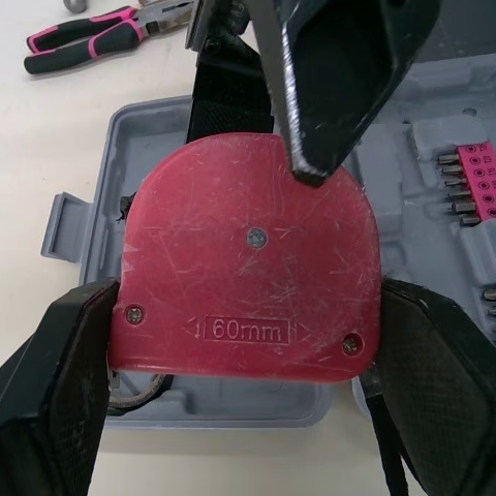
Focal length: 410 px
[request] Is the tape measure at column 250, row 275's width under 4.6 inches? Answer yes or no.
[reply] Yes.
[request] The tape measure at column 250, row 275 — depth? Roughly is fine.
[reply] 9 centimetres.
